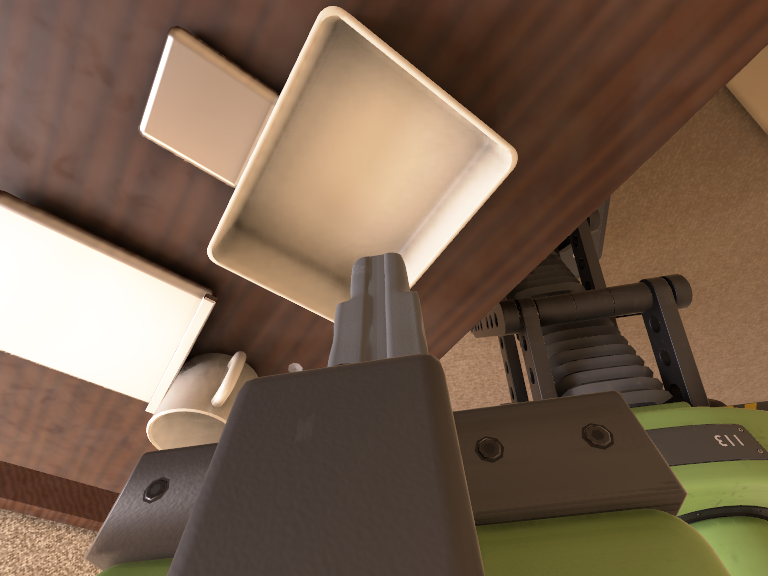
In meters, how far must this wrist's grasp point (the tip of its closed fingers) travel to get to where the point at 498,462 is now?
0.102

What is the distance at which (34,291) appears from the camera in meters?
0.333

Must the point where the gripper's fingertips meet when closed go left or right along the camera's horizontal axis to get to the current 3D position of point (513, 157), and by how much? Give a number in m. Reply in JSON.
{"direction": "right", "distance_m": 0.080}

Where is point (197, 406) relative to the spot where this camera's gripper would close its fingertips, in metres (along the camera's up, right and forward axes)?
(-0.108, -0.167, 0.182)

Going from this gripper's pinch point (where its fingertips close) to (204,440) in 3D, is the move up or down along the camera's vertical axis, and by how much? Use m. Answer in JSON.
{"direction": "down", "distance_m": 0.163}

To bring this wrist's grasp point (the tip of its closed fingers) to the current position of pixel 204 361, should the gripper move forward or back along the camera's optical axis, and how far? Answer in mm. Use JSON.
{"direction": "forward", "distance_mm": 229}

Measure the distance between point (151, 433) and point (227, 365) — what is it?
88mm

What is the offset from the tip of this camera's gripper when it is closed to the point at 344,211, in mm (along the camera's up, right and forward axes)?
(61, -32, 154)

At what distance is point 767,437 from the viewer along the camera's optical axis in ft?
1.180

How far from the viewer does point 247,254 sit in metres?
0.298

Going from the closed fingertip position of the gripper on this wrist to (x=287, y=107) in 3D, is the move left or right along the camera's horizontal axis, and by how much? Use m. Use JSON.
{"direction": "left", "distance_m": 0.061}

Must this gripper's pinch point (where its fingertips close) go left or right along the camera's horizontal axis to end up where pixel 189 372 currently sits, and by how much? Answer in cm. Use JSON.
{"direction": "left", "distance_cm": 19.3}

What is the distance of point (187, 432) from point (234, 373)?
0.117 meters

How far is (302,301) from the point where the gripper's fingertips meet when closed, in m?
0.152

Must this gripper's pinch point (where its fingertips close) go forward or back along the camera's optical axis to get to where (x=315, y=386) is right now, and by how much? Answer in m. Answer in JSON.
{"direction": "back", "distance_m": 0.104}

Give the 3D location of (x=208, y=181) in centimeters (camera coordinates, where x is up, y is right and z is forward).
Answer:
(8.4, -13.9, 30.1)

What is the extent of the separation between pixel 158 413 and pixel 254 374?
96 millimetres

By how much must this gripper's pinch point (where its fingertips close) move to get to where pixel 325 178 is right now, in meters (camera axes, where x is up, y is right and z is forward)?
(0.084, -0.045, 0.138)

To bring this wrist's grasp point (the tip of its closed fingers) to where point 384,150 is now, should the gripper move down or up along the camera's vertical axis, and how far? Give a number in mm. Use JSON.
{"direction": "up", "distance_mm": 101}

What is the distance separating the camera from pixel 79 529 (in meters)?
1.388
